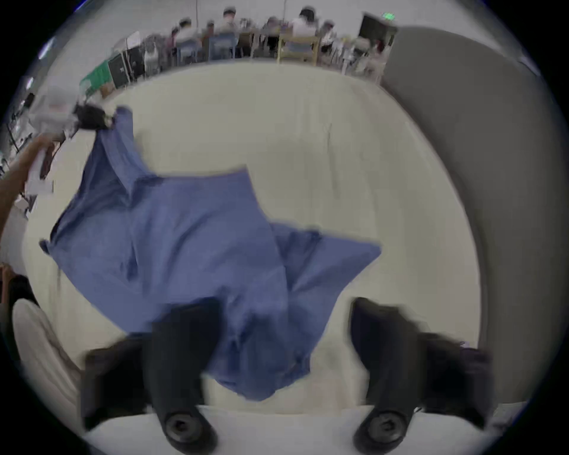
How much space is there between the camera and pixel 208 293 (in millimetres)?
169

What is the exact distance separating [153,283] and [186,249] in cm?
6.5

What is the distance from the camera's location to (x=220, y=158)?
0.855ft

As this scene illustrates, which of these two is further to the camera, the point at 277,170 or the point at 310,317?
the point at 277,170

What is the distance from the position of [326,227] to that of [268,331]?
150 millimetres

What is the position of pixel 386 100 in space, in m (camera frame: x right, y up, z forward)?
(0.485, 0.602, 0.549)

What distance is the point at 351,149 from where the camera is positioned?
0.309m

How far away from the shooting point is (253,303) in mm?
176

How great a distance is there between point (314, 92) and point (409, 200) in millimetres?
460

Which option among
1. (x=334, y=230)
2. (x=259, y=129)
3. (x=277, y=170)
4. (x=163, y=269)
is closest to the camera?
(x=163, y=269)

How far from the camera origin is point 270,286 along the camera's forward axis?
185mm

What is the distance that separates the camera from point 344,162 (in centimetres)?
28.7

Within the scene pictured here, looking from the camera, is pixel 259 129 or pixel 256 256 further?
pixel 259 129

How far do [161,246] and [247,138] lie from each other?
0.790ft

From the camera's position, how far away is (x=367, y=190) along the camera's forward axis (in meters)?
0.263

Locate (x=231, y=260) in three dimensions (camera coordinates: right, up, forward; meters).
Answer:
(-0.062, -0.038, 0.189)

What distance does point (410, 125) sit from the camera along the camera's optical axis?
0.451 meters

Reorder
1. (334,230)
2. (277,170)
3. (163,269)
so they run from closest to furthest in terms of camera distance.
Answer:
(163,269)
(334,230)
(277,170)

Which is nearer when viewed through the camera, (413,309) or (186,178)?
(413,309)

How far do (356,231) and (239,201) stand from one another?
17.1 centimetres

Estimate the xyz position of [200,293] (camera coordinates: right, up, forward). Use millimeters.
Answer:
(-96, -75, 167)

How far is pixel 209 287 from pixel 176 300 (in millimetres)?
47

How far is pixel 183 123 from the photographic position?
1.005ft
